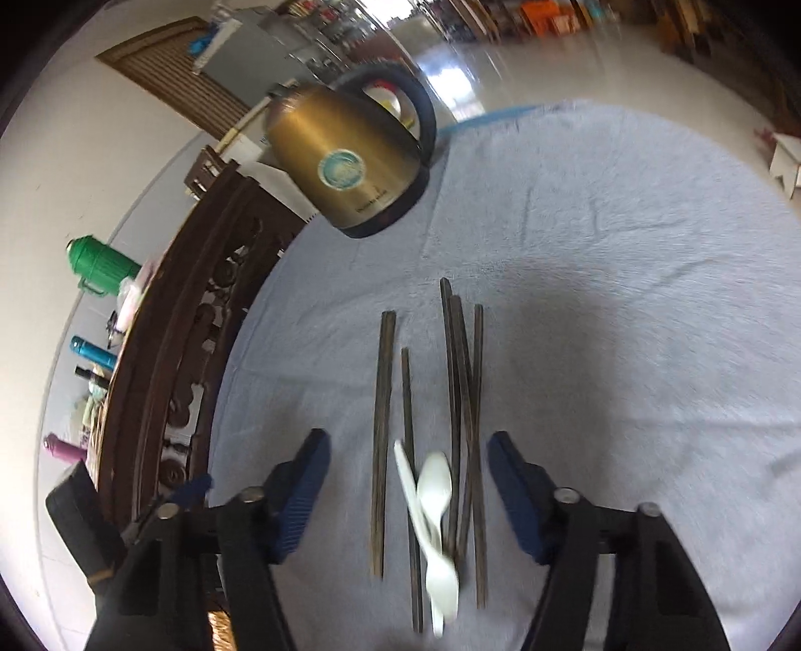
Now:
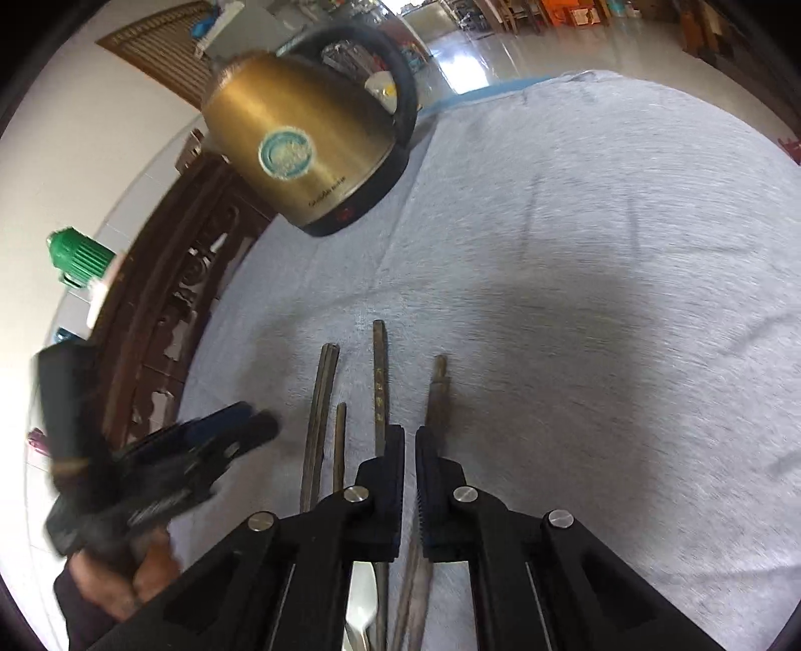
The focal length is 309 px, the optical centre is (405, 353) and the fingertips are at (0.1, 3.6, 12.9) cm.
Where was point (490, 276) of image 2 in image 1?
[503, 255]
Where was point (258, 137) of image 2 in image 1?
[318, 156]
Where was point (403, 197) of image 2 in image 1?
[431, 205]
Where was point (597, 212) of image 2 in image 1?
[571, 210]
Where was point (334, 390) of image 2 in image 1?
[396, 340]
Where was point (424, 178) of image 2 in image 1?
[445, 190]
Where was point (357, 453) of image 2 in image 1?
[421, 379]
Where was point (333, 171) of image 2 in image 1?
[377, 185]
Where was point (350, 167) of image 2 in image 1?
[389, 182]
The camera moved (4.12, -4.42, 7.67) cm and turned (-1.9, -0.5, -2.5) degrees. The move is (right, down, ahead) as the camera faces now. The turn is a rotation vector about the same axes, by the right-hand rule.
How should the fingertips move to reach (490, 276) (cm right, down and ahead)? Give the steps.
Match in image 1: (503, 255)
Lens distortion: too large to triangulate
Depth by eye ≈ 16.1 cm
Right of the camera ≈ 4.6 cm
Down from the camera ≈ -4.2 cm
From the fingertips = (right, down, depth) − fingertips = (4.6, -4.2, 16.1) − (0.1, 3.6, 12.9) = (4.5, -7.8, 3.2) cm
If I closed now, would that point be between the fingertips? no
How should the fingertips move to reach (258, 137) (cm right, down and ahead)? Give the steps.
Match in image 1: (318, 156)
Lens distortion: too large to triangulate
Depth by eye ≈ 18.7 cm
Right of the camera ≈ -12.2 cm
Down from the camera ≈ -17.9 cm
From the fingertips = (right, down, depth) − fingertips = (-12.2, -17.9, 18.7) − (0.1, 3.6, 12.9) = (-12.3, -21.5, 5.8) cm
If I closed now, would that point be between the fingertips? no
